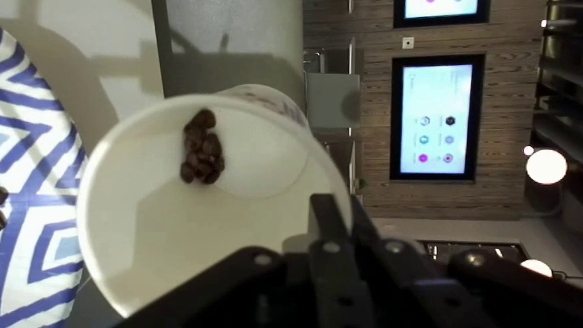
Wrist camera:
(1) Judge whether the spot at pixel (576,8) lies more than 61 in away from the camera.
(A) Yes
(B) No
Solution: A
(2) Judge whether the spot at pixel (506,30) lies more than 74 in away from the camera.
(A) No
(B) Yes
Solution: B
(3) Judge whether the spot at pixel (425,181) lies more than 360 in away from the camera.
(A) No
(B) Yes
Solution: A
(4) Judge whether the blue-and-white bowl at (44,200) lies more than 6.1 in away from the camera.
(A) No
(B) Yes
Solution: B
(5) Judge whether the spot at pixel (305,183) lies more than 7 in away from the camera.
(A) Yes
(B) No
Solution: A
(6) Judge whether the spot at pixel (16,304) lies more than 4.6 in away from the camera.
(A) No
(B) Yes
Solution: B
